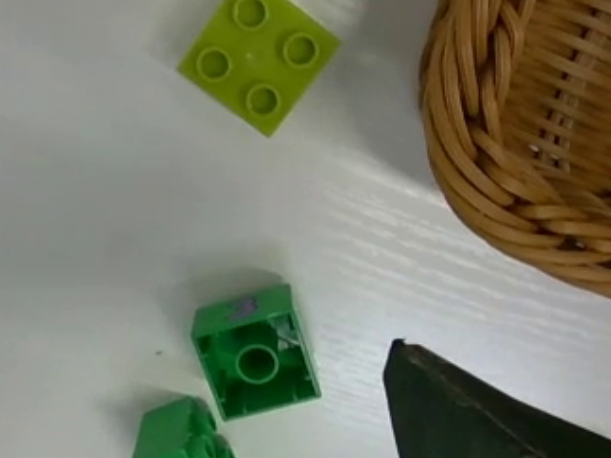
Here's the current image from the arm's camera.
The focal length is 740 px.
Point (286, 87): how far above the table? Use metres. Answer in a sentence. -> It's 0.016 metres up.
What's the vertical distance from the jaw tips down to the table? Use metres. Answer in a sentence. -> The tips are 0.087 metres up.
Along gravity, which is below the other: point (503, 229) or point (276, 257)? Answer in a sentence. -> Point (276, 257) is lower.
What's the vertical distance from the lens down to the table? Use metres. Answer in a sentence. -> It's 0.219 metres up.
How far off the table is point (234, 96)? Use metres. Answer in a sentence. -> Its height is 0.016 metres.
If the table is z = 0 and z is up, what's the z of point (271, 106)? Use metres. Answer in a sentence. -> It's 0.016 metres up.
